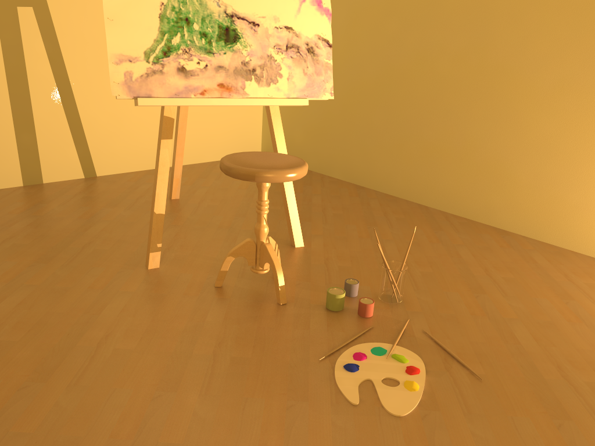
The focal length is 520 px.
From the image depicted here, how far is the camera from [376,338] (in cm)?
187

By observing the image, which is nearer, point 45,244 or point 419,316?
point 419,316

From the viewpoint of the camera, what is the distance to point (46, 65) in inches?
127

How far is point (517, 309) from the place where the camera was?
216 centimetres

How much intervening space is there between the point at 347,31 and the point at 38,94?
83.4 inches

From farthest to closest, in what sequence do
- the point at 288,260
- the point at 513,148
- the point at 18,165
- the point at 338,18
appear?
the point at 338,18 > the point at 18,165 > the point at 513,148 > the point at 288,260

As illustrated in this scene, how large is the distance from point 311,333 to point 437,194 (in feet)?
6.08

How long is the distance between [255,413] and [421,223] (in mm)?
1963

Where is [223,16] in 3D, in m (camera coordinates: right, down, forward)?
(-0.32, -0.90, 2.24)

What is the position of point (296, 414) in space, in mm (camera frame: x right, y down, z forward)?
(-2, 545, 1467)

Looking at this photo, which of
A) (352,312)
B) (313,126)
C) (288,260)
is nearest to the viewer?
(352,312)

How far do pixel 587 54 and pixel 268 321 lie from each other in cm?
211

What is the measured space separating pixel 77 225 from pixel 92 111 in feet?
3.63

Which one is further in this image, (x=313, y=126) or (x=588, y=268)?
(x=313, y=126)

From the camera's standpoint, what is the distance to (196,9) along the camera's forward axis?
2184 mm

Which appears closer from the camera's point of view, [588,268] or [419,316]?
[419,316]

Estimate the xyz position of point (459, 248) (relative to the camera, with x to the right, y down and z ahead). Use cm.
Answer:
(87, 14, 277)

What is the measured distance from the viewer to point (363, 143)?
12.4 ft

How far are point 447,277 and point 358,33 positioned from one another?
2013 mm

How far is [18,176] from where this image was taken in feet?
10.9

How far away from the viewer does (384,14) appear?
3.44 metres

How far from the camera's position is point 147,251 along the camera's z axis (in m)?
2.32

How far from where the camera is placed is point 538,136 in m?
2.86
